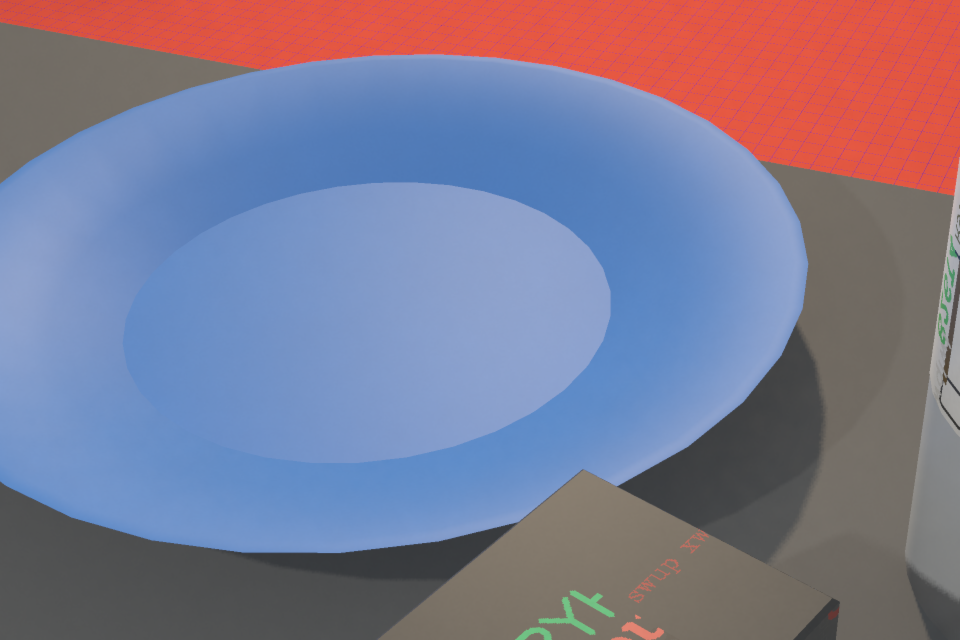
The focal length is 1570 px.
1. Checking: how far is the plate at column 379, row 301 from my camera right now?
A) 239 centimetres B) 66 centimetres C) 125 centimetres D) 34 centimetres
D
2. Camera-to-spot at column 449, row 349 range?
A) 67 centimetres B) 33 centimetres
B
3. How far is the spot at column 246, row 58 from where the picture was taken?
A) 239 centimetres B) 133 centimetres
A
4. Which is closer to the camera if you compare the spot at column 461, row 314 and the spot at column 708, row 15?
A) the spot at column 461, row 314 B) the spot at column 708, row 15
A
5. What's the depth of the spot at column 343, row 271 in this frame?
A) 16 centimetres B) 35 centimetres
B
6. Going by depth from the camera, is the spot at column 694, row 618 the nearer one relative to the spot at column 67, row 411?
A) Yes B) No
A
